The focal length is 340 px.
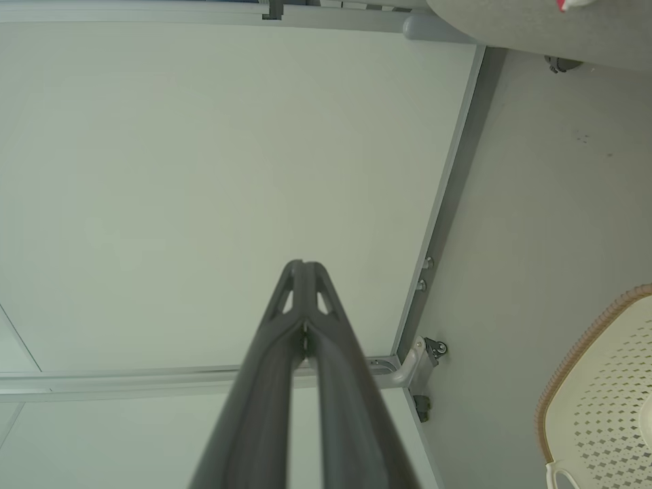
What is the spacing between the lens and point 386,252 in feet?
3.06

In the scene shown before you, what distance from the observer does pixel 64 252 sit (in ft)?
2.52

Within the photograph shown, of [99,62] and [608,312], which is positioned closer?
[608,312]

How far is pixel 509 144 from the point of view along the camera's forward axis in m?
0.71

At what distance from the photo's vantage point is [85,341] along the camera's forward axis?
0.94 m

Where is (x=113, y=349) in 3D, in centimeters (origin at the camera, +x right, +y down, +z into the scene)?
(-65.8, 32.6, 96.6)

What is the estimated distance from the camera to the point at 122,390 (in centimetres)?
95.0

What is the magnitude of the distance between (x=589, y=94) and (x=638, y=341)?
37.8 cm

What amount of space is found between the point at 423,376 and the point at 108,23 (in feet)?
3.86

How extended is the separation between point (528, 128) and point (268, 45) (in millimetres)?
518

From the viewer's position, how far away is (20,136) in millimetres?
612

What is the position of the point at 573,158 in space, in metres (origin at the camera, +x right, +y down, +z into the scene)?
(0.403, -0.141, 0.575)

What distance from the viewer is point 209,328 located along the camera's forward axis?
3.224 ft

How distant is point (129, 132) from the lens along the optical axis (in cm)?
65.3

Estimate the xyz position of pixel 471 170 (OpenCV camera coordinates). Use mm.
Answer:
(349, -180, 842)

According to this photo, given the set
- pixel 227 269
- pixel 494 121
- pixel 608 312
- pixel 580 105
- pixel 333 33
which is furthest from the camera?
pixel 227 269

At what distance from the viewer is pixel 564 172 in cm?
59.2

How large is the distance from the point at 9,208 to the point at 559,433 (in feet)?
3.62

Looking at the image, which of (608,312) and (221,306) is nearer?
(608,312)

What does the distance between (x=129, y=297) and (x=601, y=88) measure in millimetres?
1085

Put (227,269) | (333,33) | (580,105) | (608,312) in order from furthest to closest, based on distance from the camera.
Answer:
(227,269) > (333,33) > (580,105) > (608,312)

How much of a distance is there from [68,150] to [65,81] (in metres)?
0.14

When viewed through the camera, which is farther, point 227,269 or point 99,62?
point 227,269
